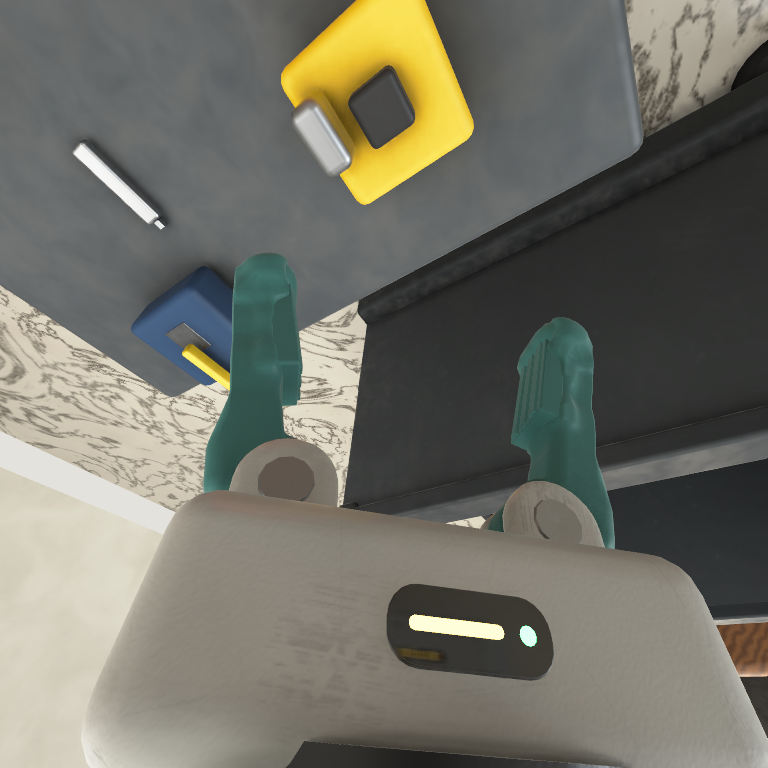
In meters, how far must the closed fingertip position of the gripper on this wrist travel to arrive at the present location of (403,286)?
1.024

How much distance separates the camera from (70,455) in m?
2.298

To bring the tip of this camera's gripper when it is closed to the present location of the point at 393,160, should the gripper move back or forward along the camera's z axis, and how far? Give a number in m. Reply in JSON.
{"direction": "forward", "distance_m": 0.130}

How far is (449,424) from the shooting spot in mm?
772

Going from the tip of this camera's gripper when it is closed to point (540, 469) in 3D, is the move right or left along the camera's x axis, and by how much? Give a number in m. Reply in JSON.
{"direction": "right", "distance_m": 0.026}

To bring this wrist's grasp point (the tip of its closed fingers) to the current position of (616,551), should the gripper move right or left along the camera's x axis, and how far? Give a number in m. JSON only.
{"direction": "right", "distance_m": 0.023}

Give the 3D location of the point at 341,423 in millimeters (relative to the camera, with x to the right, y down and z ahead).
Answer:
(-212, 197, 1920)

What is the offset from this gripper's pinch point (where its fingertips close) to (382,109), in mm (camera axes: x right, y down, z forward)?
(-11, -132, 95)

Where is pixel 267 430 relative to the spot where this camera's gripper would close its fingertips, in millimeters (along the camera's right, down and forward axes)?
(-32, 31, -47)

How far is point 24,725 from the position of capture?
217.0 centimetres

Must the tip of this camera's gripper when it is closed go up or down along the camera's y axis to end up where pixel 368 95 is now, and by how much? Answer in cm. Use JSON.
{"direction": "up", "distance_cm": 13.7}

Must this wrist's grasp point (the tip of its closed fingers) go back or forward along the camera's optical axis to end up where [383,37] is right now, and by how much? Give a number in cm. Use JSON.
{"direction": "forward", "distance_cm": 8.7}

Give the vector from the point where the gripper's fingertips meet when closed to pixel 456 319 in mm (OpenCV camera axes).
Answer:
(173, -141, 850)

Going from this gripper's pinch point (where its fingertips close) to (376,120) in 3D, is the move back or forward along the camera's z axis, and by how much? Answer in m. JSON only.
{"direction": "forward", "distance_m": 0.099}

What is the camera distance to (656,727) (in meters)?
0.040

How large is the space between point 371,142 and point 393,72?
1.37 inches

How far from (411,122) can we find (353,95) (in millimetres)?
35

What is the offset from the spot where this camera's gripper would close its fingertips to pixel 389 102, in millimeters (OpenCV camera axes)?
(-7, -134, 93)

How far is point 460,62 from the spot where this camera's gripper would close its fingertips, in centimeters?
24.2

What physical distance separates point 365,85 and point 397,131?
1.09 inches
